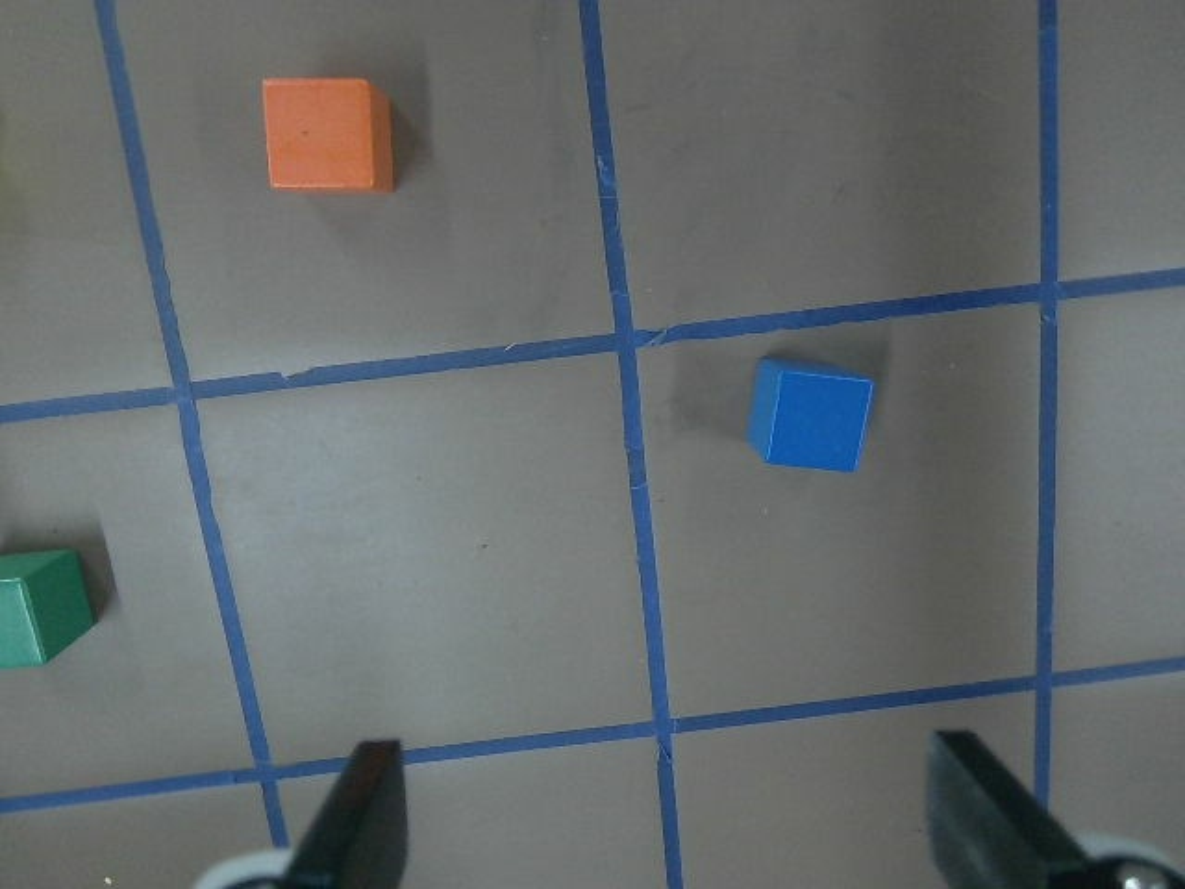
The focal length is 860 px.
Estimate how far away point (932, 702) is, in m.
0.538
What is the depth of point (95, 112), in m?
0.447
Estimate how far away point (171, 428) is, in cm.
48.4
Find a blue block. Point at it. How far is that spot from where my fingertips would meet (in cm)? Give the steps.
Where the fingertips would meet: pixel (659, 754), depth ≈ 16.0 cm
Blue block: pixel (808, 421), depth ≈ 44.5 cm
Forward = object depth - fingertip depth = 44.5 - 16.0 = 28.5 cm
Right of the fingertips ≈ 9.8 cm
Down from the fingertips ≈ -7.0 cm
Distance = √(forward² + right² + down²) = √(28.5² + 9.8² + (-7.0)²) = 30.9 cm
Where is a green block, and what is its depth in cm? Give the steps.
Pixel: (47, 615)
Edge pixels: (47, 552), (47, 660)
Size in pixels = 660 - 552 = 108 px
Real size ≈ 5.9 cm
Depth = focal length · real size / size in pixels = 860 · 5.9 / 108 = 47.0 cm
